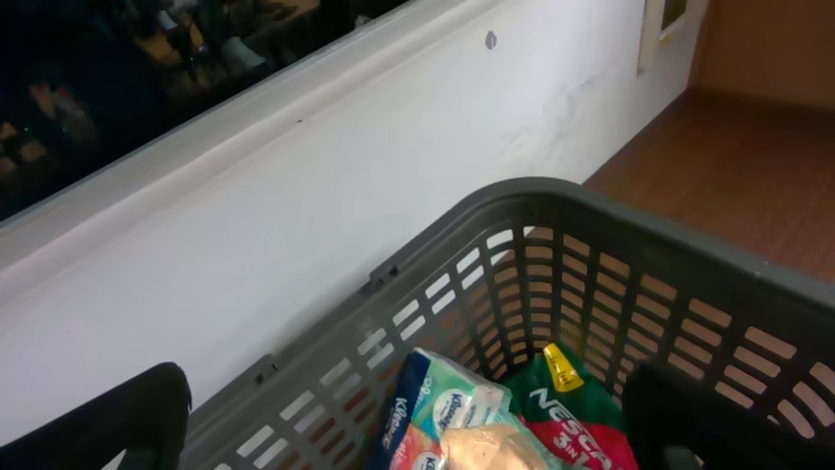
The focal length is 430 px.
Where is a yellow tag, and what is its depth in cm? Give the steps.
Pixel: (564, 372)
Opposite edges: (545, 349), (572, 390)
Span in pixels = √((572 - 545)² + (390 - 349)²) = 49 px
Real span ≈ 4.9 cm
Distance = focal length × real span / span in pixels = 430 × 4.9 / 49 = 43.0 cm
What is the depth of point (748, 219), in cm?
61.4
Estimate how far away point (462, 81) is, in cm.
46.8
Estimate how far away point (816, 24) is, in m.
0.697
